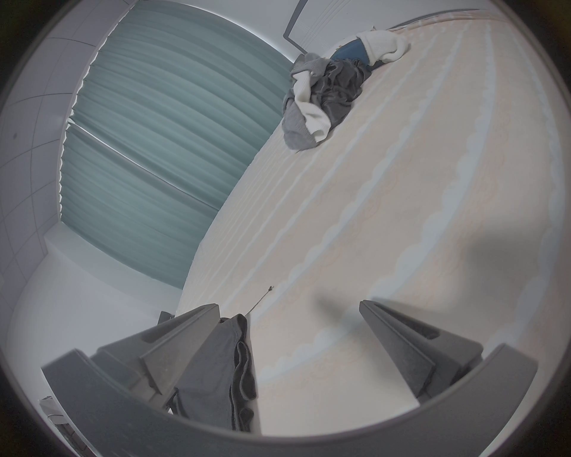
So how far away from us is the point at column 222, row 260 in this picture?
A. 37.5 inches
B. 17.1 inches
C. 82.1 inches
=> B
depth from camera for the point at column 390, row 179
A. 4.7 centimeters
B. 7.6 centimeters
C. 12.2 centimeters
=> C
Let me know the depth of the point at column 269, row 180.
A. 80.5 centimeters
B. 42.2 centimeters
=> B
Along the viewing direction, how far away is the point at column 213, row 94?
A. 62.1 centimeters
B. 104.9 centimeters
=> B
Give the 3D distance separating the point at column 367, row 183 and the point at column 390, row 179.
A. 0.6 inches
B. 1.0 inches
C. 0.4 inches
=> B
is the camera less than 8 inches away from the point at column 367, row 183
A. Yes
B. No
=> A
